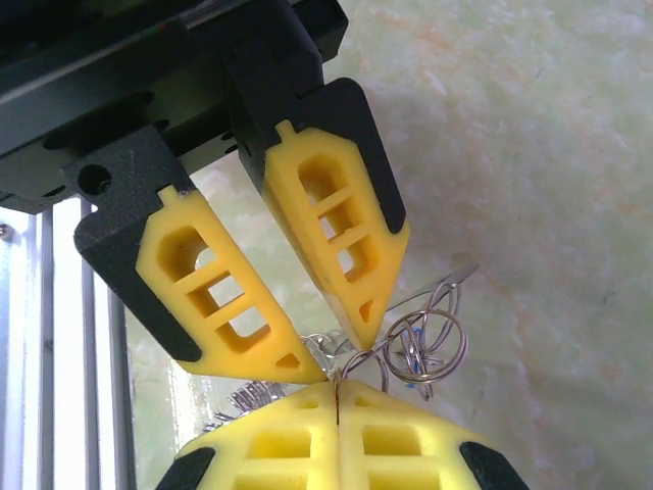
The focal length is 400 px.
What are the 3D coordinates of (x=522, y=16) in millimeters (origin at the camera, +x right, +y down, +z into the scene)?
(173, -204, 351)

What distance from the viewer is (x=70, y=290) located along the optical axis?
286 mm

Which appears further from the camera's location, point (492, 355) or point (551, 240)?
point (551, 240)

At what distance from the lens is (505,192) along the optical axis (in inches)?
11.83

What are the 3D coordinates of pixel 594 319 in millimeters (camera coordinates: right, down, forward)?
(182, 50, 270)

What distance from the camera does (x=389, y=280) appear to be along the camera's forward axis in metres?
0.10

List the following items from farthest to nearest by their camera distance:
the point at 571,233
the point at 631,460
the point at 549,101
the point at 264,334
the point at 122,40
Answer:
the point at 549,101 > the point at 571,233 > the point at 631,460 > the point at 264,334 > the point at 122,40

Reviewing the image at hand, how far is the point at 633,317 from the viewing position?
10.63 inches

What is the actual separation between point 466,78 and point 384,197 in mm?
285

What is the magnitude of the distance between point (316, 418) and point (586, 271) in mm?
279

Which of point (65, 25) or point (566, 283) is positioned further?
point (566, 283)

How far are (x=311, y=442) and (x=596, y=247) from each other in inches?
11.66

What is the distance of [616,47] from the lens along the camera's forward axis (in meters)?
0.34

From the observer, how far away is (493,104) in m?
0.32

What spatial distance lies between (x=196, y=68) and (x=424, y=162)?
0.823 feet

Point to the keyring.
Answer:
(423, 342)

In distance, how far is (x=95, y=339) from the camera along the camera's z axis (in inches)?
10.86

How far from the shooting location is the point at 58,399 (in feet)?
0.87
